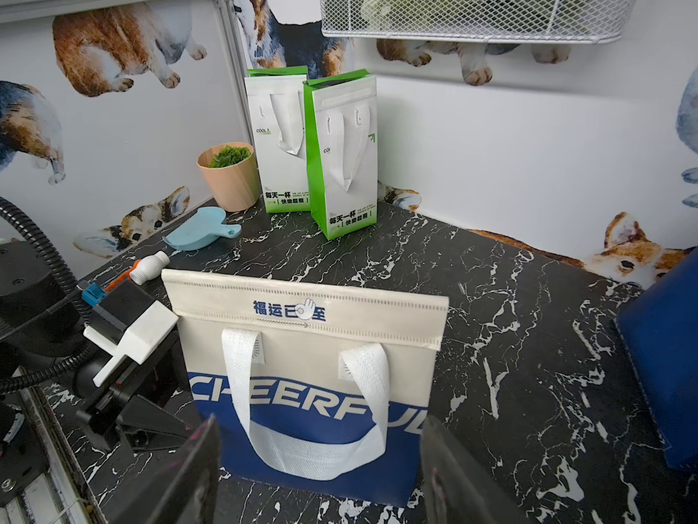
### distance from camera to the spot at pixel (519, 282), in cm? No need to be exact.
It's roughly 54 cm from the lens.

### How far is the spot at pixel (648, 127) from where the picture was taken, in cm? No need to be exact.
I'd say 45 cm.

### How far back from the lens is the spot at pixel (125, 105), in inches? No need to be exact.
Depth: 24 in.

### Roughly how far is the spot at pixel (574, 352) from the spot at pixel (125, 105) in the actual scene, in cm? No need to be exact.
Estimated: 93 cm.

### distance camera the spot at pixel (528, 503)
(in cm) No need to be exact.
Estimated at 33 cm.

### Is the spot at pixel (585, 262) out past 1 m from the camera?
no

